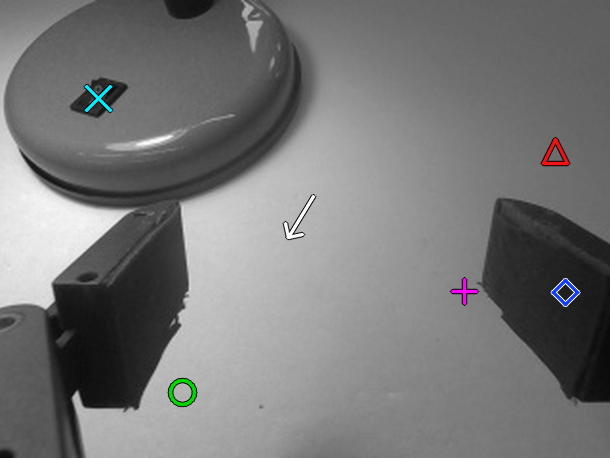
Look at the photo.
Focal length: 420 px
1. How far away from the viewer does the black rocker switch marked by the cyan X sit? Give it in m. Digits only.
0.179
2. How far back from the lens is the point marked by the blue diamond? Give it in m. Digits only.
0.075
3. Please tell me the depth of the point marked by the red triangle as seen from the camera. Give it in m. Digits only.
0.179
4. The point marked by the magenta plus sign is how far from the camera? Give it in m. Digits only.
0.147
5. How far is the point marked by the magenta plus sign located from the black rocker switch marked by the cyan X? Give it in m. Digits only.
0.169
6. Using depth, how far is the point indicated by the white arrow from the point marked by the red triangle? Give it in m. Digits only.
0.122
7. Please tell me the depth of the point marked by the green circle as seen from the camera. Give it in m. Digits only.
0.133
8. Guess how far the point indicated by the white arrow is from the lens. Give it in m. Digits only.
0.163
